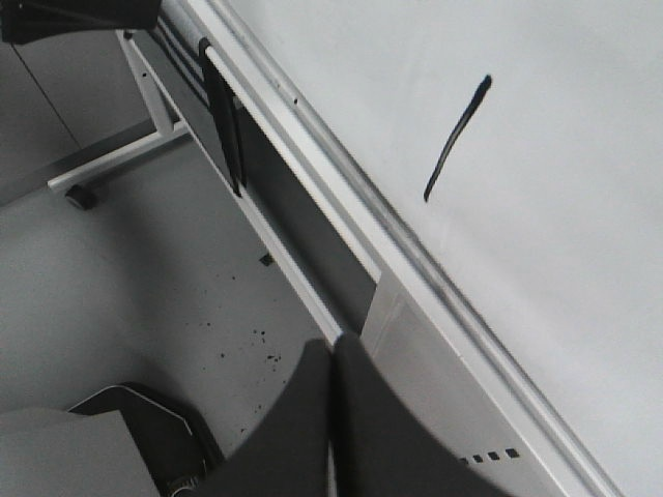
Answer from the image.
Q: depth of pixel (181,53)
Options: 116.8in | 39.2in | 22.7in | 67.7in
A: 22.7in
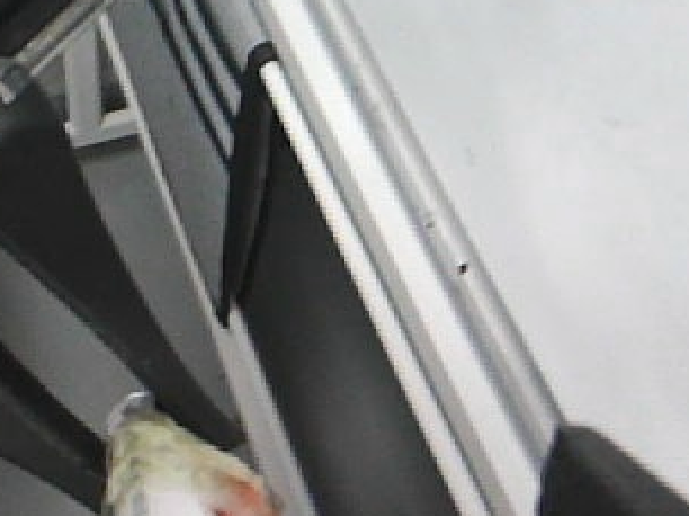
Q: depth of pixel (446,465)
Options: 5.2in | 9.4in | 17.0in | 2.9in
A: 17.0in
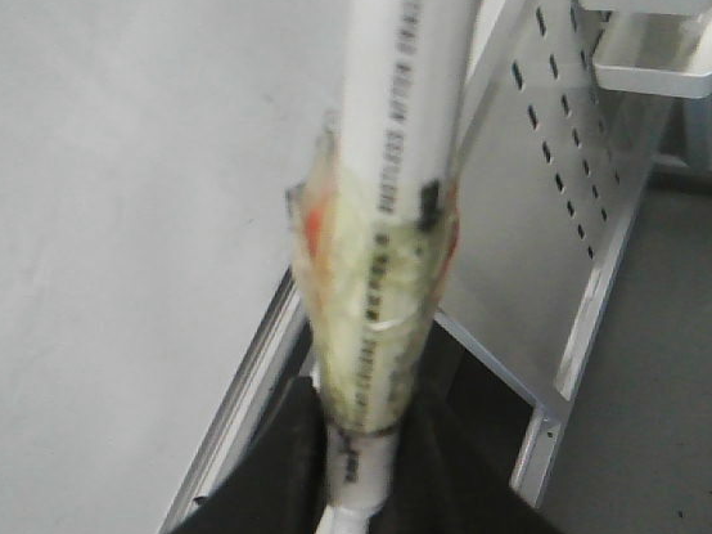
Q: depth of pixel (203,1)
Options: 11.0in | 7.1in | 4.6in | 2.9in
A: 7.1in
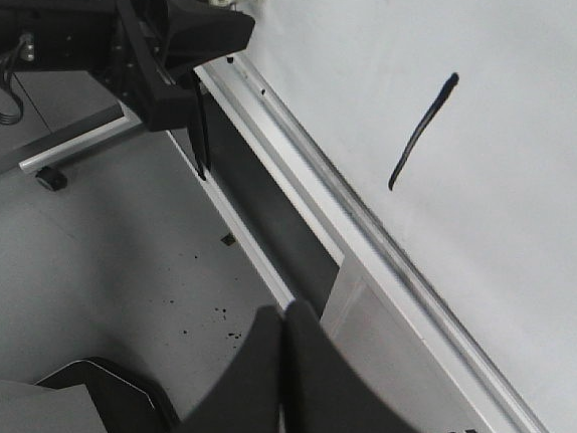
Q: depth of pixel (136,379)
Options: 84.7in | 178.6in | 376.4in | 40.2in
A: 40.2in
